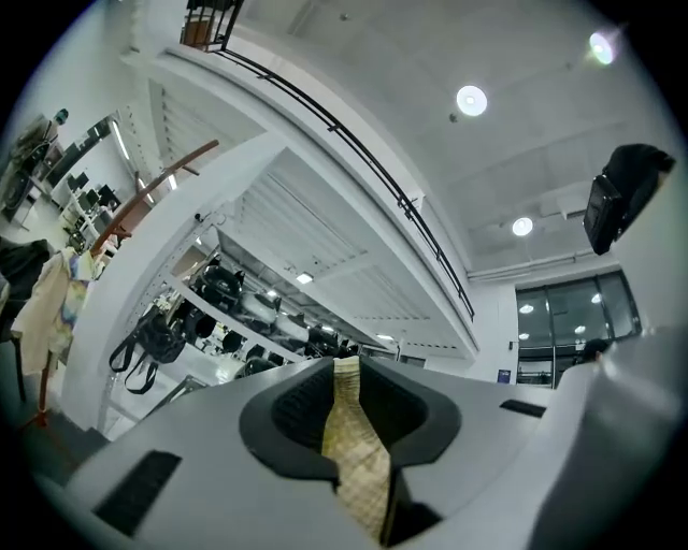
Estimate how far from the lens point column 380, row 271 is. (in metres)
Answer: approx. 2.409 m
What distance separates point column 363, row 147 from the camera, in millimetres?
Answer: approx. 1934 mm
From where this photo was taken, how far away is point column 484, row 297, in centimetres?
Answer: approx. 380.4 cm
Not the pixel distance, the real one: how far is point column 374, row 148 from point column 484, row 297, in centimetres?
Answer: approx. 481.4 cm
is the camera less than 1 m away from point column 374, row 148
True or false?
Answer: false
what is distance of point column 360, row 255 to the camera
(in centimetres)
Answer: approx. 226.1 cm
